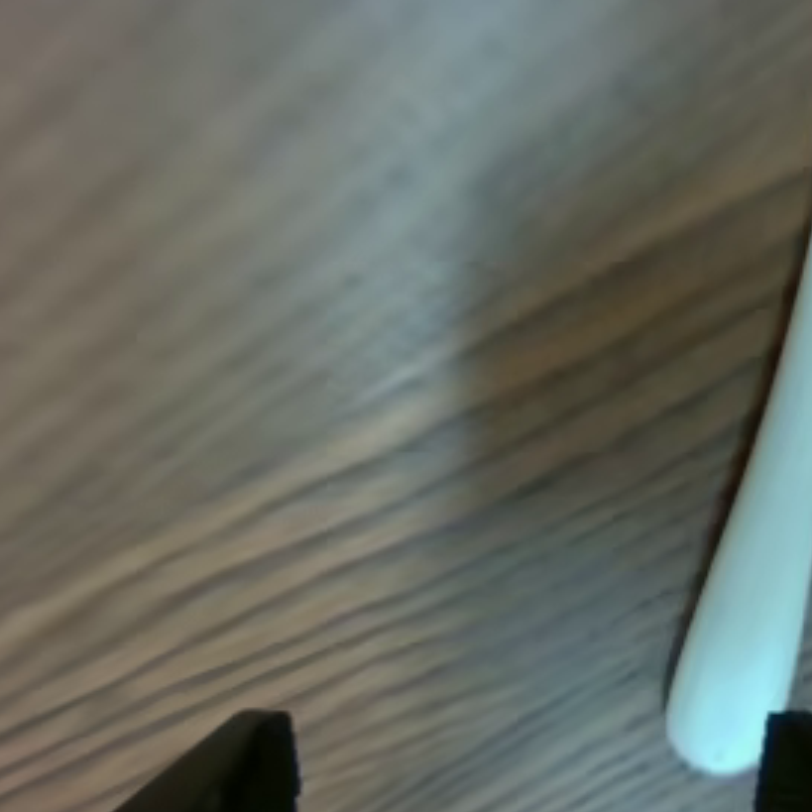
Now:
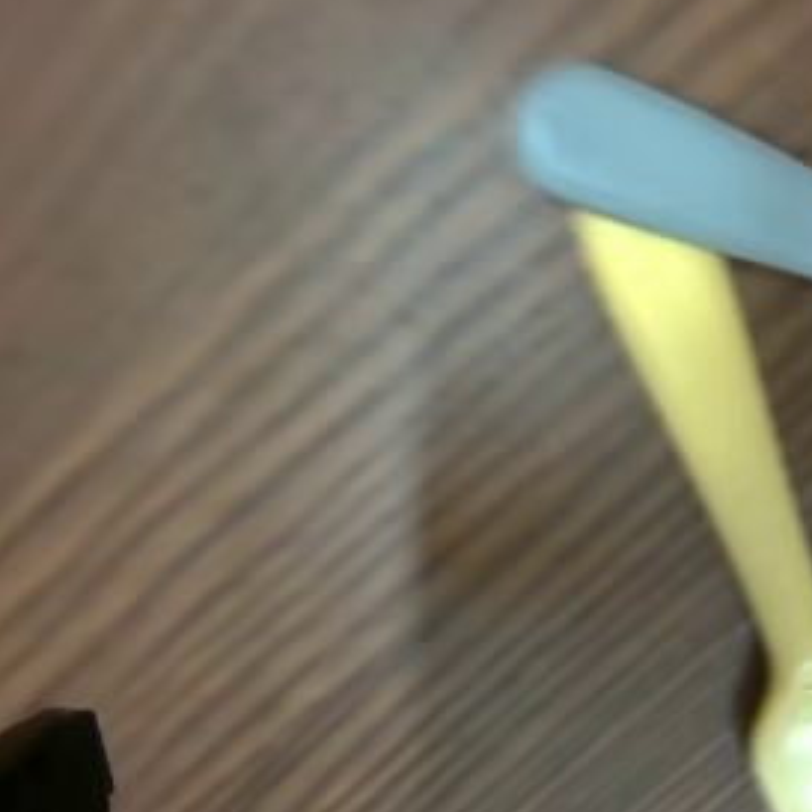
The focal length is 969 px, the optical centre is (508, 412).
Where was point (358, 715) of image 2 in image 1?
out of view
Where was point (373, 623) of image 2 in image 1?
out of view
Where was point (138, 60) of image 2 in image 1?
out of view
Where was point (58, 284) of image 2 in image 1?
[703, 21]
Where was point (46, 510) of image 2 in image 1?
[611, 277]
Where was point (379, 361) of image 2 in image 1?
out of view
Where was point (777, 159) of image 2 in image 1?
out of view
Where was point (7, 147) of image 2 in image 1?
out of view
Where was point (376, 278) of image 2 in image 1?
out of view
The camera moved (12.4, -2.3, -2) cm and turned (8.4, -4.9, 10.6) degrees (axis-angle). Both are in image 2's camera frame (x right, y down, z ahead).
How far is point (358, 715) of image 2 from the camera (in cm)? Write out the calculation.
Match in image 1: out of view, so can't triangulate
Estimated depth ≈ 19.1 cm
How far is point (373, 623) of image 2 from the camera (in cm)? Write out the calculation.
Match in image 1: out of view, so can't triangulate
Estimated depth ≈ 18.9 cm
